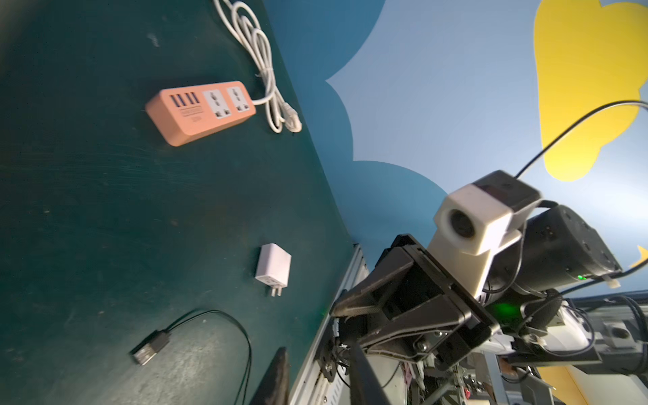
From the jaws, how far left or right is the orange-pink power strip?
5.7 inches to the left.
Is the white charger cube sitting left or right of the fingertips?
Left.
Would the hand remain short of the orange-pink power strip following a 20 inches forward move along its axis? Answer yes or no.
No.
